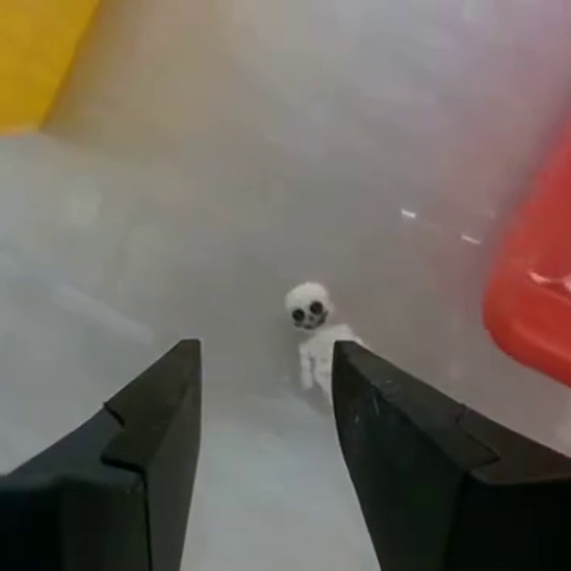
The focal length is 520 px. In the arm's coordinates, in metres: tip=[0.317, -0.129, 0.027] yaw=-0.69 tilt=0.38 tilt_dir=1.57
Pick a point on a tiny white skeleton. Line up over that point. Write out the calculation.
Tiny white skeleton: at (308, 300)
Where the gripper would land: (302, 344)
Offset right in the image ≈ 0.001 m
Offset up in the image ≈ 0.013 m
Image right, in the arm's axes = (cos(yaw), sin(yaw)) = (cos(-0.69), sin(-0.69)) = (0.771, -0.637)
Image up, in the arm's axes = (-sin(yaw), cos(yaw)) = (0.637, 0.771)
Move = offset right × image right + offset up × image up = 0.001 × (0.771, -0.637) + 0.013 × (0.637, 0.771) = (0.009, 0.009) m
New position = tip + move = (0.317, -0.129) + (0.009, 0.009) = (0.326, -0.120) m
Length of the move = √(0.009² + 0.009²) = 0.013 m
Lined up before moving (within 0.02 m)? 0.013 < 0.02, so yes
